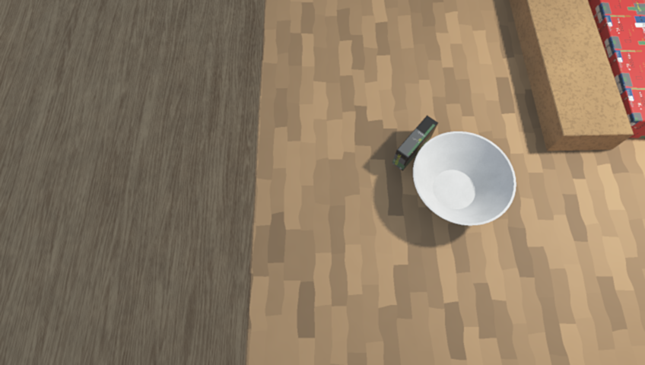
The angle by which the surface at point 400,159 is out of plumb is 0 degrees.
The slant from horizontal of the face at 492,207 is 54 degrees.
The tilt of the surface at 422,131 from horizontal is 0 degrees.
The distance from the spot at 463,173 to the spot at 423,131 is 6.8cm.
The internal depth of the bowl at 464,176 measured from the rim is 3.6cm.
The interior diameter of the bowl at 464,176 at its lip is 9.8cm.
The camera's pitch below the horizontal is 68 degrees.
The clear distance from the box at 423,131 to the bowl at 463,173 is 0.6cm.
